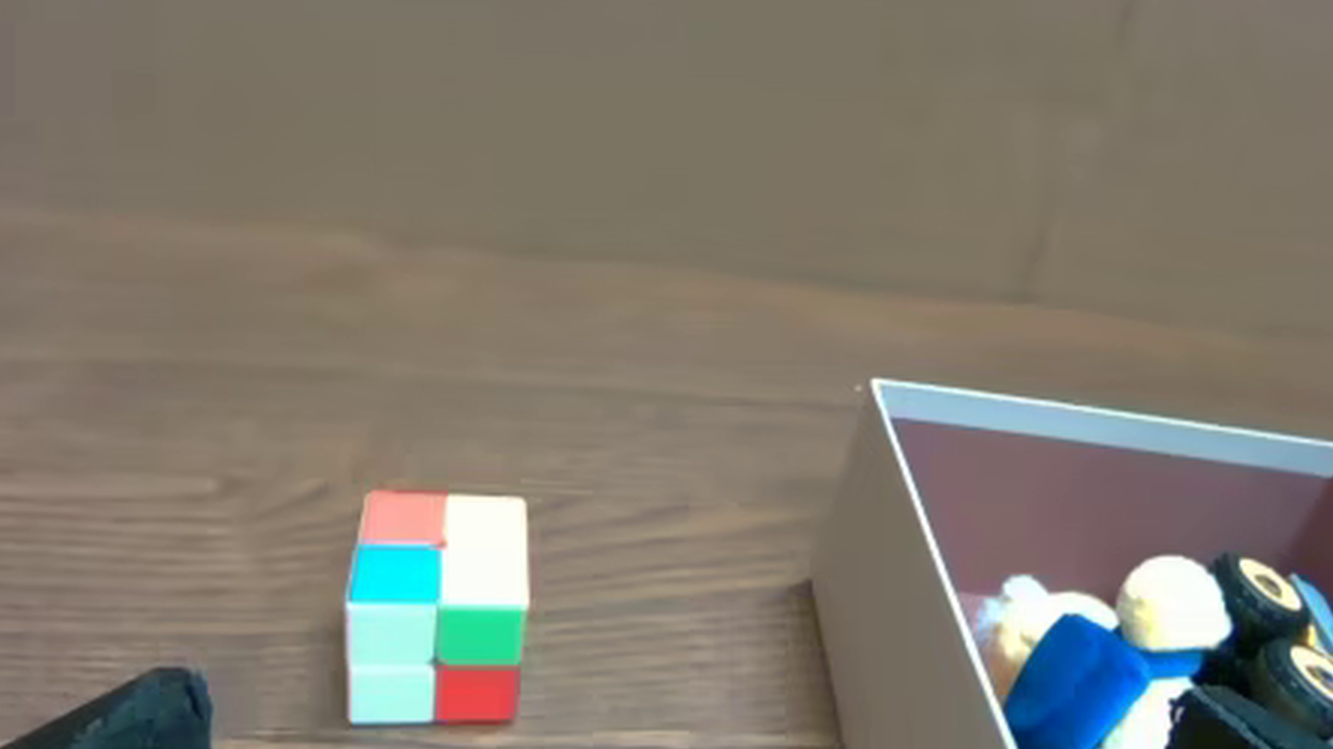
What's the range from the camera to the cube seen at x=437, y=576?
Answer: The depth is 277 mm.
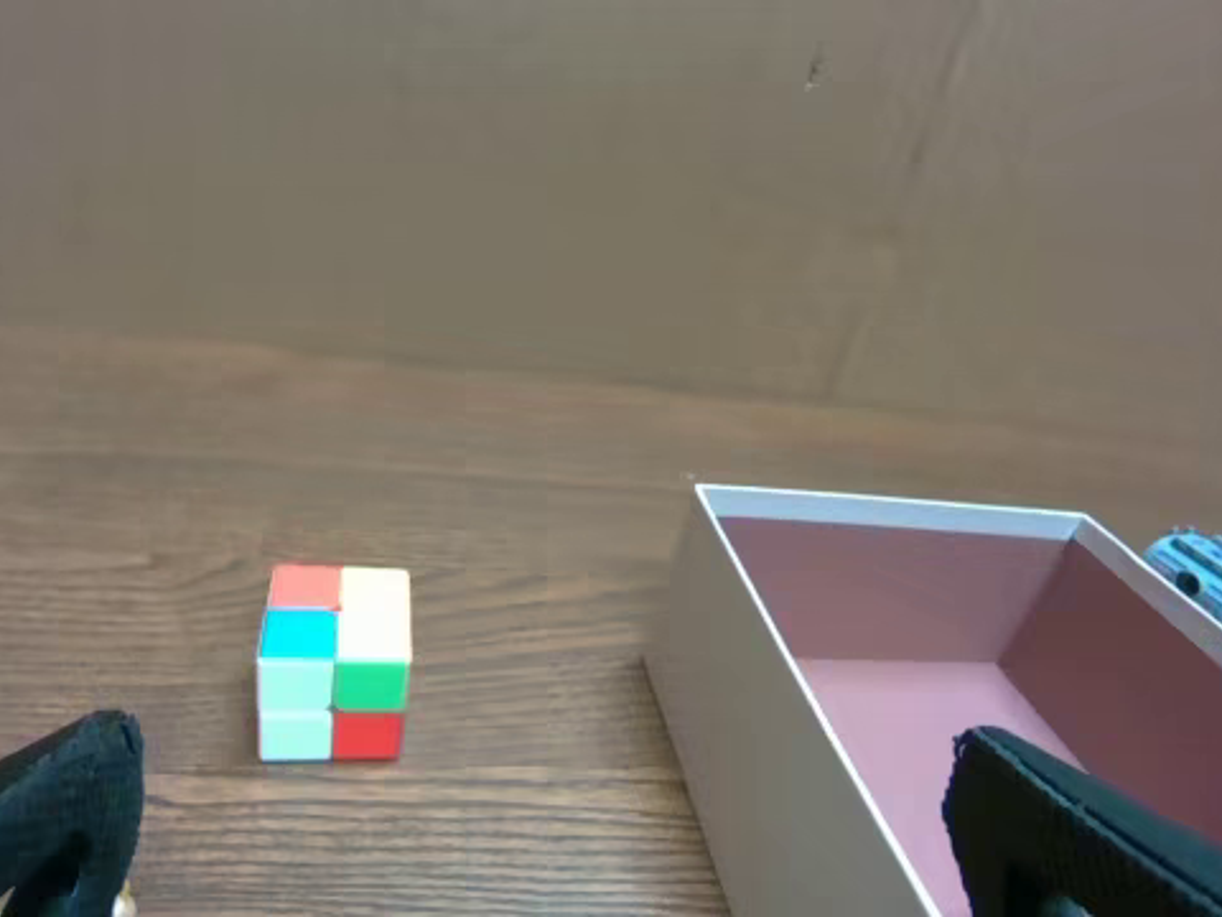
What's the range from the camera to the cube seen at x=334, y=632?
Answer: The depth is 279 mm.
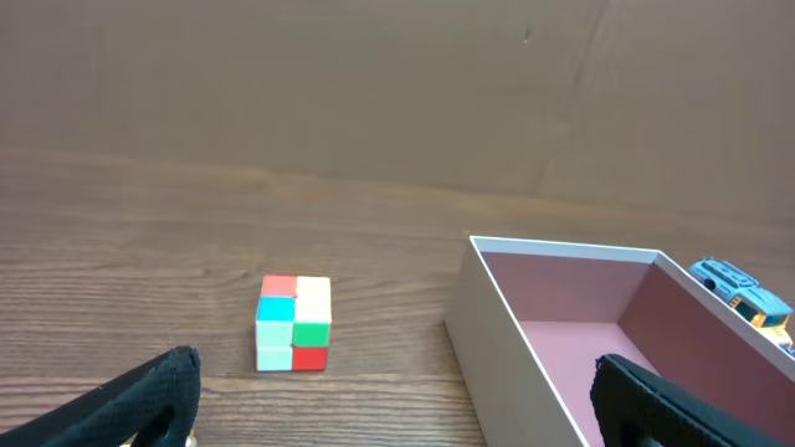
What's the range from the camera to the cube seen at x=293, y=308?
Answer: The depth is 279 mm.
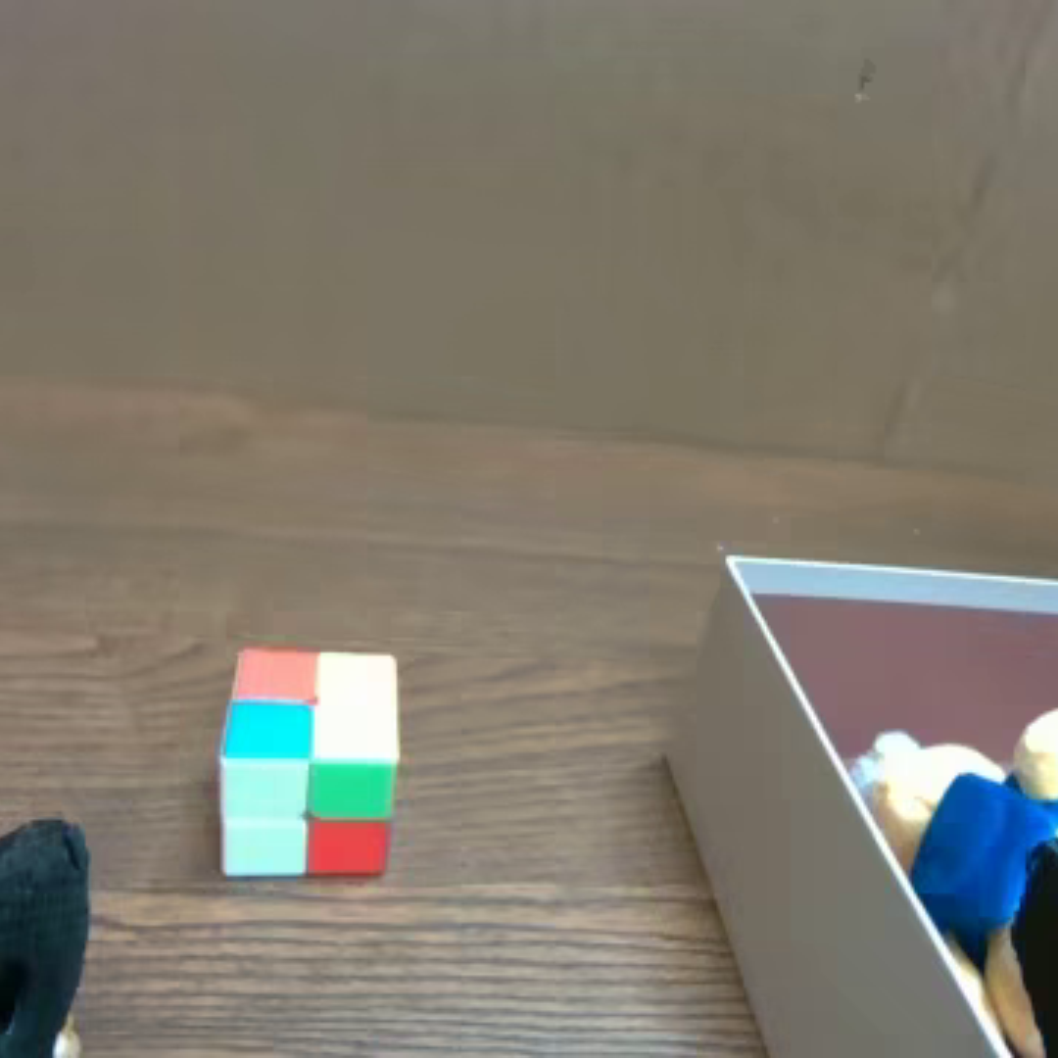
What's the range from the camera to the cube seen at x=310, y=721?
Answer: The depth is 282 mm.
